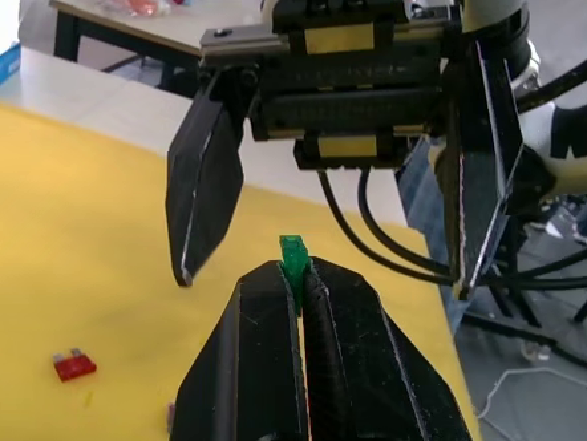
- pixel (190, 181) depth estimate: 5.4 inches
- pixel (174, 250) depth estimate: 5.1 inches
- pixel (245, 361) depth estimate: 2.6 inches
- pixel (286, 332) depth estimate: 2.8 inches
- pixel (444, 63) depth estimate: 6.1 inches
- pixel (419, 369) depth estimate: 2.7 inches
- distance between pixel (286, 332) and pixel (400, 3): 4.0 inches
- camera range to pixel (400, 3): 5.4 inches
